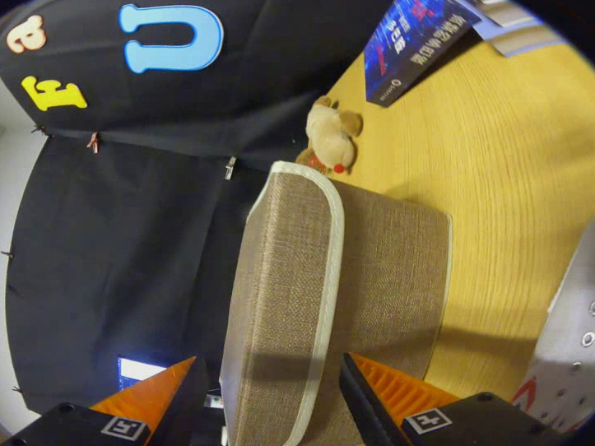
### Based on this photo, what's the distance between pixel (140, 309) and pixel (162, 81) in cm?
103 cm

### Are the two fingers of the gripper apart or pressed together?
The two fingers of the gripper are apart.

### As seen in the photo, which lies farther from the camera: the tan woven-fabric storage box at (333, 306) or pixel (148, 281)?
pixel (148, 281)

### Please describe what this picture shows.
The picture, which appears turned on its side, shows two orange-and-black gripper fingers before a tan woven-fabric box on a light wood-coloured surface, with a small plush toy, a dark blue book and a black cloth backdrop bearing colourful letters nearby.

### Please report the distance between the lens and the small tan plush toy at (332, 137). I need it in cm.
49 cm

### Please determine how far apart the small tan plush toy at (332, 137) and the tan woven-fabric storage box at (333, 306) are. I need it in cm.
40 cm

